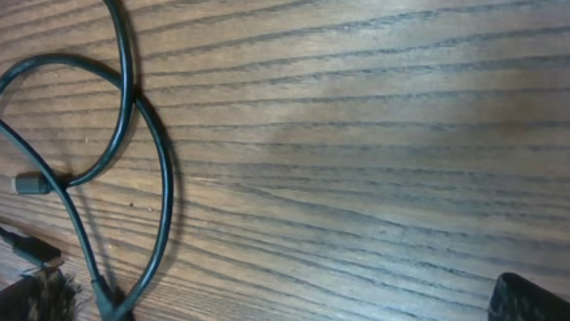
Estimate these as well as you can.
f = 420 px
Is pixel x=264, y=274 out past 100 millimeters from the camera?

Yes.

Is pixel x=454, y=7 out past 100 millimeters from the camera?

Yes.

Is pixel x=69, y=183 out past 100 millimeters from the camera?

Yes.

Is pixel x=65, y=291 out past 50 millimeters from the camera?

Yes.

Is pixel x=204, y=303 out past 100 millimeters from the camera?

Yes.

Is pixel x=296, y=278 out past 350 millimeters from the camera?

No.

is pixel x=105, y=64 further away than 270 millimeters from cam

No.

